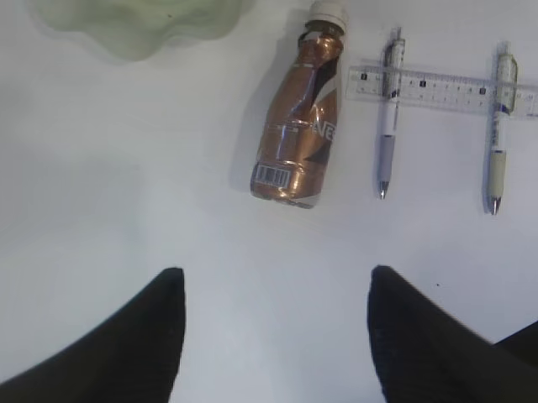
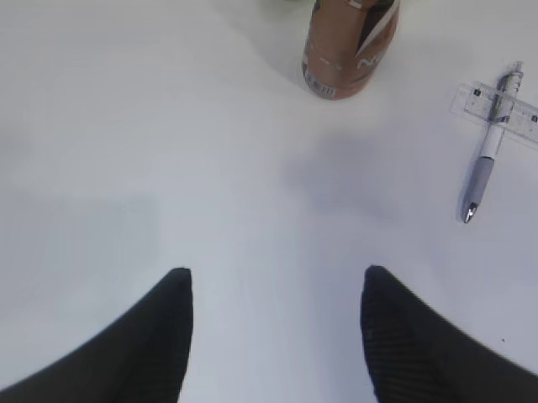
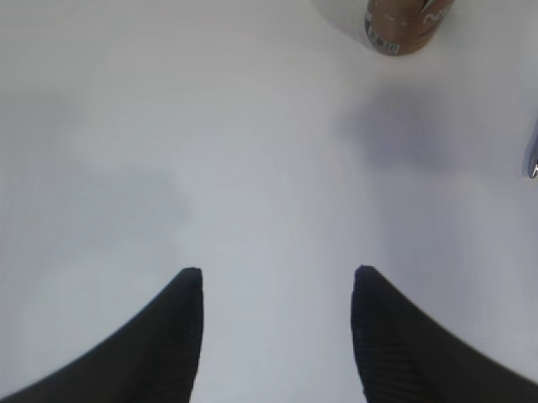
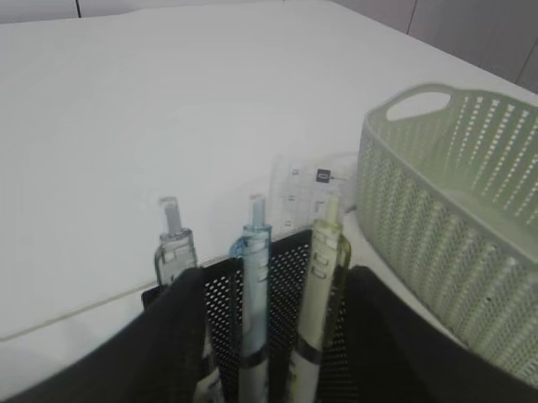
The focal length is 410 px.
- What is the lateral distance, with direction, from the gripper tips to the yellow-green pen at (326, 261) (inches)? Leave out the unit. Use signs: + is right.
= 0.7
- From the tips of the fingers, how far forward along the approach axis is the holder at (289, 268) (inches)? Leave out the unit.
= 1.7
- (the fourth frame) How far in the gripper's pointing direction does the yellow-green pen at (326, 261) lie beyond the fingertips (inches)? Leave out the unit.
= 1.1
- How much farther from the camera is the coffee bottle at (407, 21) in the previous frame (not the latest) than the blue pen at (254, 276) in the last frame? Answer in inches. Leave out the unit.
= 5.5
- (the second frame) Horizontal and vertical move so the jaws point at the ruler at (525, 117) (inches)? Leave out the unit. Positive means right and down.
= (8.2, -0.1)
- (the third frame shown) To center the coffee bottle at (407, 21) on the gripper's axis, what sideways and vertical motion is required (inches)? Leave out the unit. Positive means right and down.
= (3.7, -3.0)
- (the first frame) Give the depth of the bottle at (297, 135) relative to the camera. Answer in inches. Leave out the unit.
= 12.3
